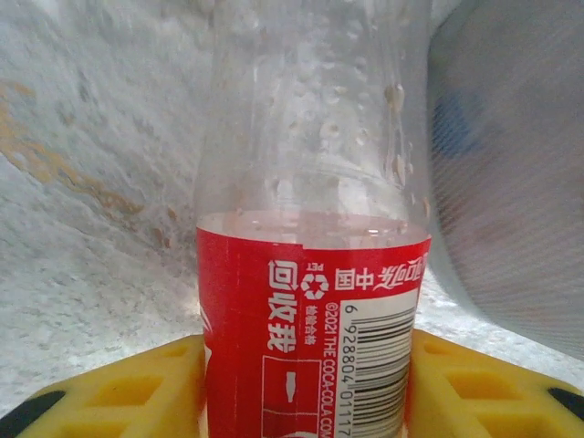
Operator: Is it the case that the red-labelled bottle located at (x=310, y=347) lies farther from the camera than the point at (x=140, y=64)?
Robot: no
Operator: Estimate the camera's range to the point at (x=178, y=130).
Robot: approximately 13.2 cm
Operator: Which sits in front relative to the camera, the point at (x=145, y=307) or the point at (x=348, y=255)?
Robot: the point at (x=348, y=255)
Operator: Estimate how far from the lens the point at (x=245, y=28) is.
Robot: approximately 13.8 cm
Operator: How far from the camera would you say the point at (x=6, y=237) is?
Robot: approximately 11.1 cm
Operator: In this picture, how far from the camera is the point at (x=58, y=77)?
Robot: approximately 11.5 cm
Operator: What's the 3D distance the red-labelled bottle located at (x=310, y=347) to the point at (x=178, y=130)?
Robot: approximately 10.0 cm
